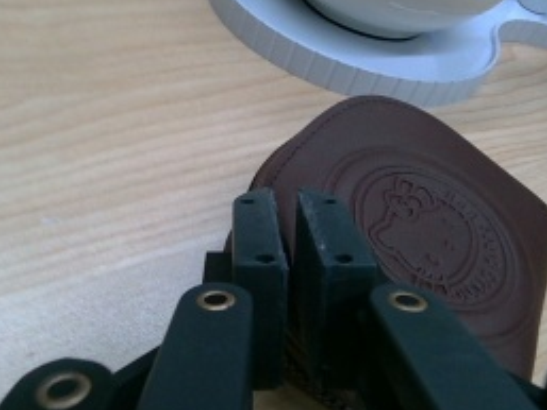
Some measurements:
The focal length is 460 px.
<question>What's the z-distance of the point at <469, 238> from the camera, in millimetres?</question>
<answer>around 131 millimetres</answer>
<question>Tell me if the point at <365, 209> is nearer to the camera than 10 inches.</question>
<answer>yes</answer>
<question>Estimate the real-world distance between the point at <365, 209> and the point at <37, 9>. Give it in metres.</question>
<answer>around 0.172 metres</answer>
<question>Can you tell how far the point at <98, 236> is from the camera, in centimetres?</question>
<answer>around 13.6 centimetres</answer>
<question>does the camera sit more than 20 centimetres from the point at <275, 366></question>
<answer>no</answer>
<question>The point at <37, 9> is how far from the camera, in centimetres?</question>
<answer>around 19.8 centimetres</answer>
